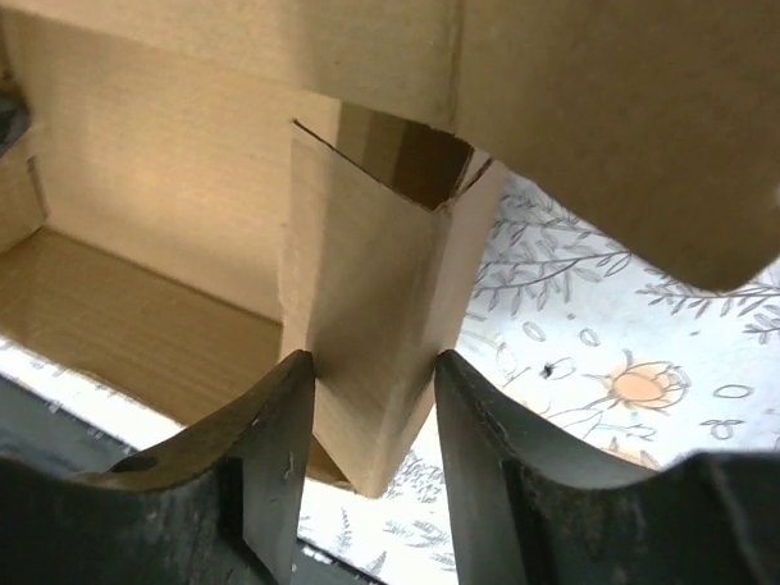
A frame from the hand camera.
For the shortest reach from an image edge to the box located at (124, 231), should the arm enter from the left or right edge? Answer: Left
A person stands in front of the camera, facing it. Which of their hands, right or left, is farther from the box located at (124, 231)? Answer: Left
